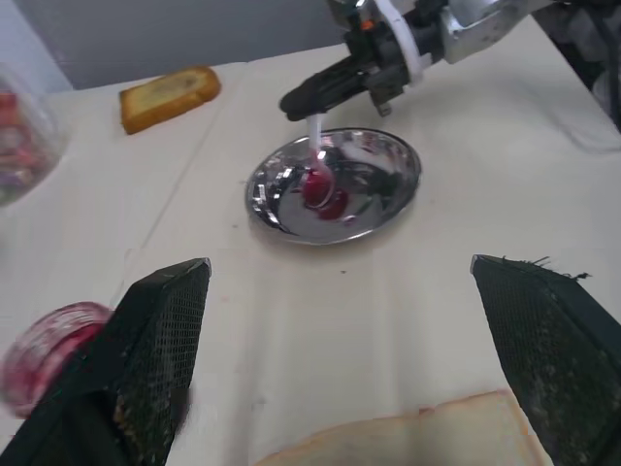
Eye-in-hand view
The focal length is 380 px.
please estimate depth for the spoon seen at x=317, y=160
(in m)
0.336
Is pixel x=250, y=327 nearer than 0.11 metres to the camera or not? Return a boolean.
false
